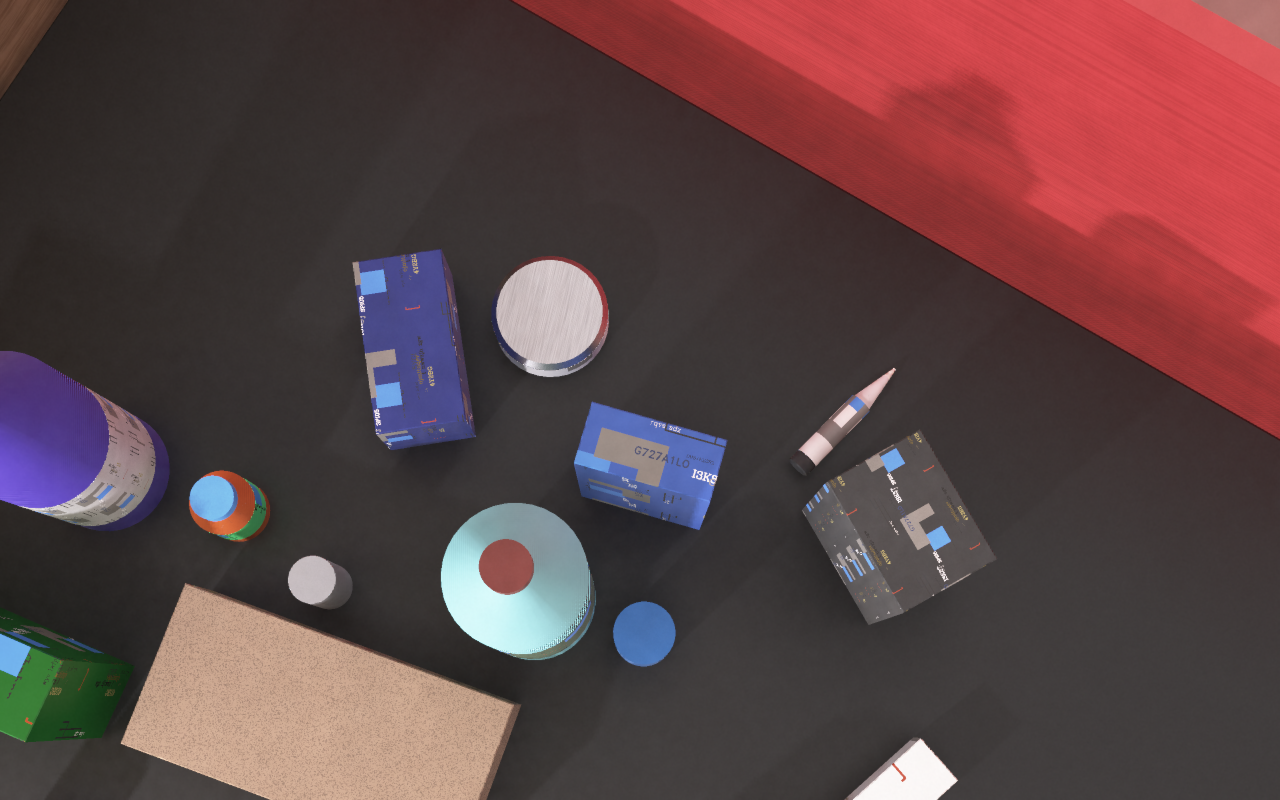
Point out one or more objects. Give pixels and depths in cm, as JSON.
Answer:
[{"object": "bottle", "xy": [519, 581], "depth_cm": 99.8}, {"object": "marker", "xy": [837, 426], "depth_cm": 131.1}]

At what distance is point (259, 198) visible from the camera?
135.5cm

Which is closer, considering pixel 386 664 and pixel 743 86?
pixel 386 664

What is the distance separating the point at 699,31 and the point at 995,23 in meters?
0.354

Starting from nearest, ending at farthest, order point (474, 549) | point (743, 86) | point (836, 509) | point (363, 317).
point (474, 549) → point (836, 509) → point (363, 317) → point (743, 86)

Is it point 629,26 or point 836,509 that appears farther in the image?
point 629,26

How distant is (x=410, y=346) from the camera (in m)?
1.255

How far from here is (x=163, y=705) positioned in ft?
3.977

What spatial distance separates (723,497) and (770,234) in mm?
202

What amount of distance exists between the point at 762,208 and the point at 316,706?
19.23 inches

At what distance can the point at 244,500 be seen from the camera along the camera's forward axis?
124.7cm

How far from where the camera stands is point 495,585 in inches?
39.29

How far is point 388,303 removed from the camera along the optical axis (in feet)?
4.133

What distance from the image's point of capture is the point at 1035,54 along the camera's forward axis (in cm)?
115.8

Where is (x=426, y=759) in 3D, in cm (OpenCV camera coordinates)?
(-14.3, 24.0, 120.7)

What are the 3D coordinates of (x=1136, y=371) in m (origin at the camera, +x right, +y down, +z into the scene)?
(0.368, -0.021, 1.337)

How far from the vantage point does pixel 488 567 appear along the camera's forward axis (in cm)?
100.0

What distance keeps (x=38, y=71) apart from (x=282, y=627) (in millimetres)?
481
